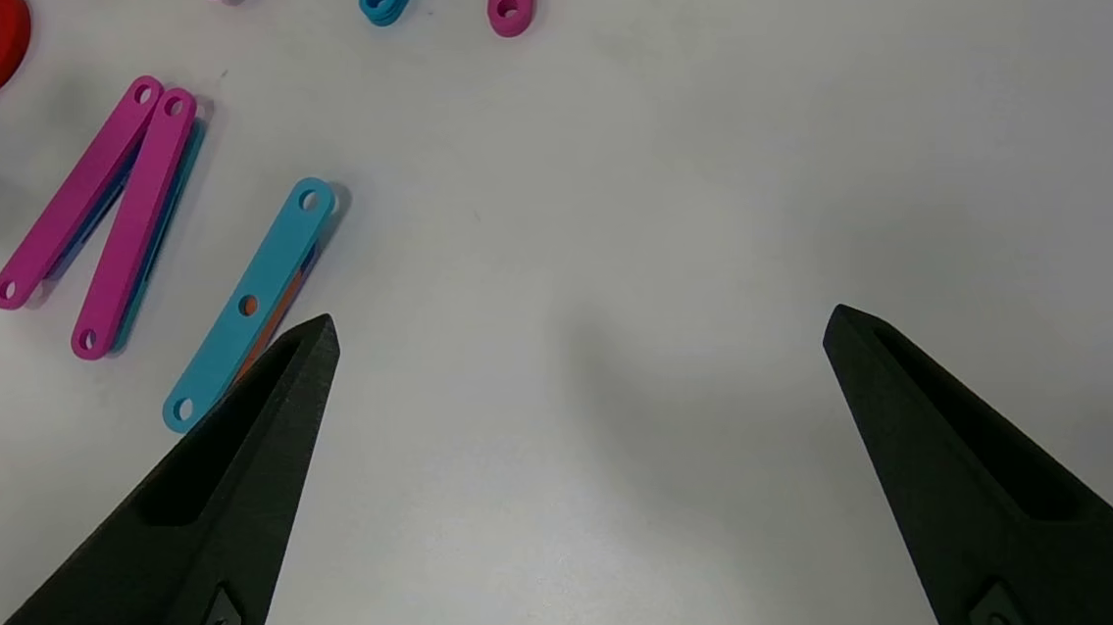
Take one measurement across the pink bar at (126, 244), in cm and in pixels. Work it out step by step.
Actual size ~ 12.8 cm
Endpoints: (85, 359), (182, 90)
Size in pixels = sqrt((182 - 85)**2 + (359 - 90)**2) = 286 px
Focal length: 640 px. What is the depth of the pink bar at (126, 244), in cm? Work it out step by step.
Depth = focal length * actual size / size in pixels = 640 * 12.8 / 286 = 28.6 cm
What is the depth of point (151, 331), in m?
0.286
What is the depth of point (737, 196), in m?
0.231
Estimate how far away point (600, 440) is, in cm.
22.8
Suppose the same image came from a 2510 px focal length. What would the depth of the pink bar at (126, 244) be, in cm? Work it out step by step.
Depth = focal length * actual size / size in pixels = 2510 * 12.8 / 286 = 112.3 cm
